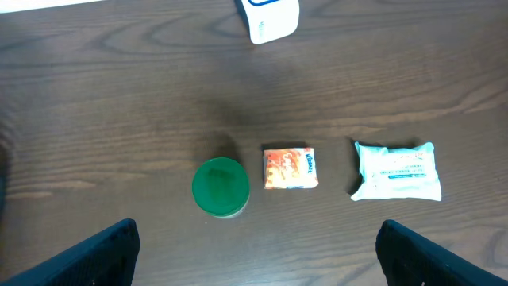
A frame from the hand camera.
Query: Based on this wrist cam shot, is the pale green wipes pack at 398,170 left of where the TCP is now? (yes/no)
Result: no
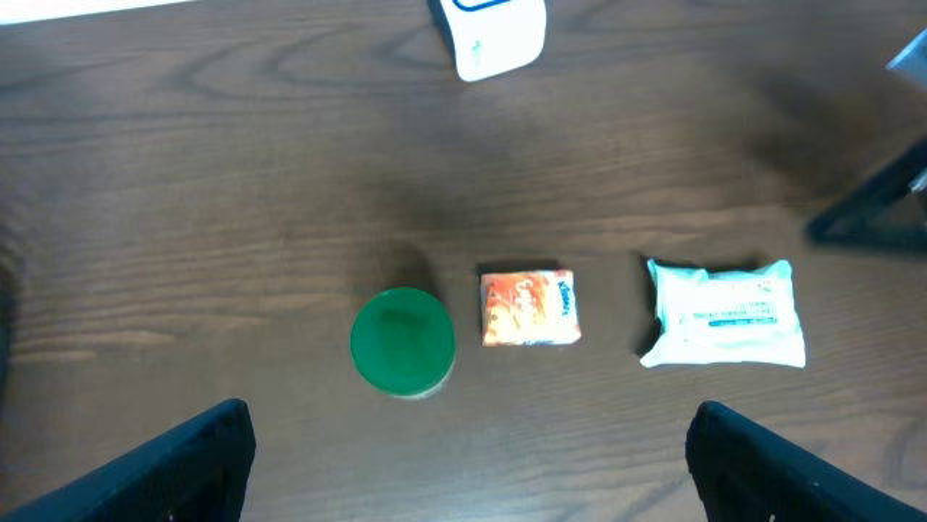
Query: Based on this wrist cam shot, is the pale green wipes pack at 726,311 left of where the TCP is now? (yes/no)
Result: no
